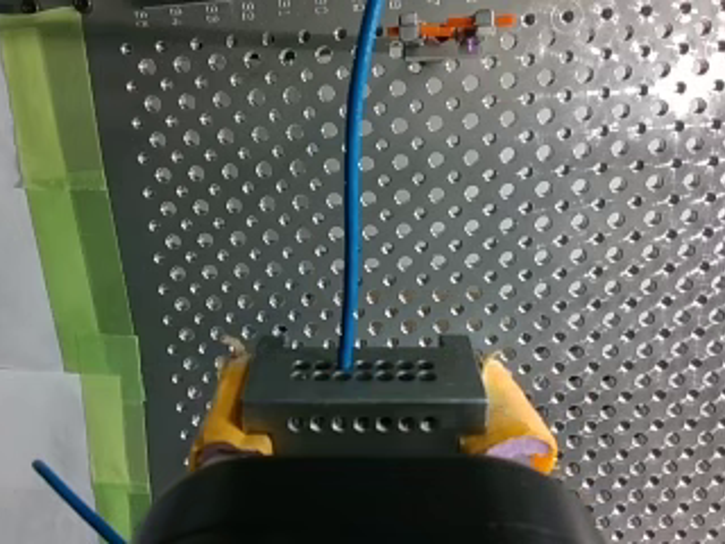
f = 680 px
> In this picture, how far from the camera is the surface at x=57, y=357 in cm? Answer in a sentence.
I'd estimate 43.8 centimeters.
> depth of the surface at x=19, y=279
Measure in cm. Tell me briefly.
Roughly 42.5 centimeters.
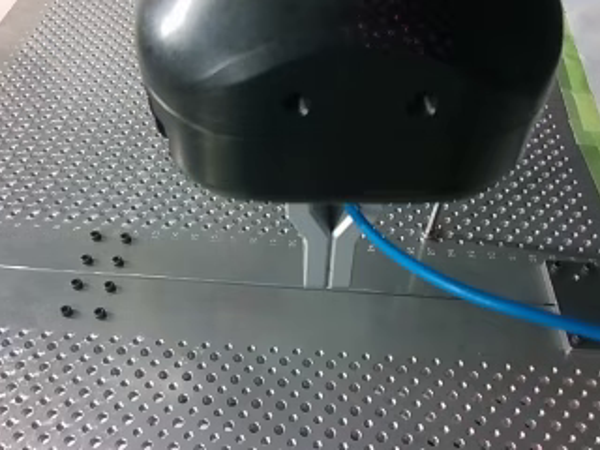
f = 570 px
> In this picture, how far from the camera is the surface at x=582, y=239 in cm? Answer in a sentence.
I'd estimate 59.5 centimeters.
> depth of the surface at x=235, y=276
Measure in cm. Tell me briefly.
Roughly 54.4 centimeters.
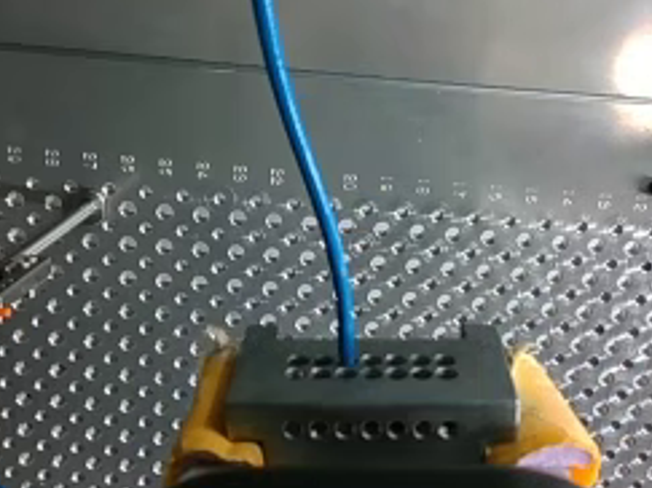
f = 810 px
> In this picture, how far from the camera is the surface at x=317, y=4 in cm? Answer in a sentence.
I'd estimate 41.5 centimeters.
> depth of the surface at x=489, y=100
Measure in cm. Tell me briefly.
Roughly 42.5 centimeters.
